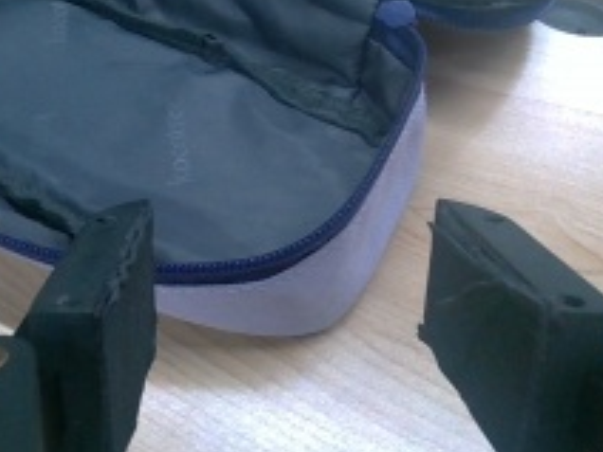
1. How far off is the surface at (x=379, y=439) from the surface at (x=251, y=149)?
10.2 centimeters.
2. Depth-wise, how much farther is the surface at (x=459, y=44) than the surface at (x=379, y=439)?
8.9 centimeters.
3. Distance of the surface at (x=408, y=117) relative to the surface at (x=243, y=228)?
5.9 centimeters.
